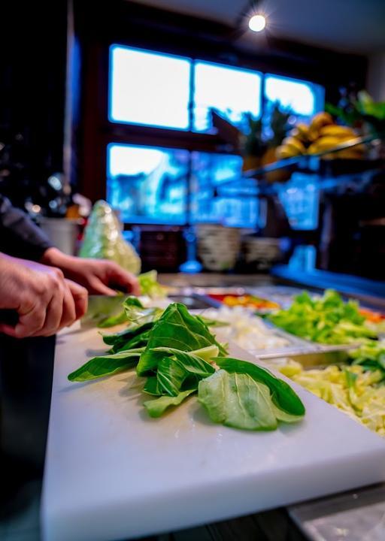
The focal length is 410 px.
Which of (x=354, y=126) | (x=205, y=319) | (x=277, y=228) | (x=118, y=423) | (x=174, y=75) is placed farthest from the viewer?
(x=174, y=75)

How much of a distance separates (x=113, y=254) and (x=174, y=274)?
0.82 metres

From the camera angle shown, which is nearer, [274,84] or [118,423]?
[118,423]

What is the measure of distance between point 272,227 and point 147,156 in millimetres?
1346

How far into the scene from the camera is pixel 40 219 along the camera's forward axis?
202 centimetres

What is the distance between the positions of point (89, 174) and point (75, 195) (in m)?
0.68

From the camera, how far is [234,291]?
2373 mm

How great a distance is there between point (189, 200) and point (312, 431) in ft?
10.4

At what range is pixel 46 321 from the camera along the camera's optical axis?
83 centimetres

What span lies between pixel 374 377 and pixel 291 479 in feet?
2.15

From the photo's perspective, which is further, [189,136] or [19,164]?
[189,136]

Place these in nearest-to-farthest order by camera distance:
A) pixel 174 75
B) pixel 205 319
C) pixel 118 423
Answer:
pixel 118 423
pixel 205 319
pixel 174 75

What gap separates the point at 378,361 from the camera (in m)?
1.10

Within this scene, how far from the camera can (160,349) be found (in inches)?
25.8

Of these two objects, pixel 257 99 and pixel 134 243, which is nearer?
pixel 134 243

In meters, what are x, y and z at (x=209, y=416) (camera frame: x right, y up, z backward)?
(0.02, -0.21, -0.58)

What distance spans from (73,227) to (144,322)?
1.32 meters

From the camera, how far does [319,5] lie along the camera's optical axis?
314cm

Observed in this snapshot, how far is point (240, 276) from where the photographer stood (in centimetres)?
278

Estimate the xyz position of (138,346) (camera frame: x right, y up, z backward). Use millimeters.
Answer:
(-107, -152, -810)

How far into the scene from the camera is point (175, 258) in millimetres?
2801

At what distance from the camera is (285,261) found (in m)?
2.97

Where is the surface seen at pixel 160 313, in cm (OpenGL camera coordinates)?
(-7, -10, -93)
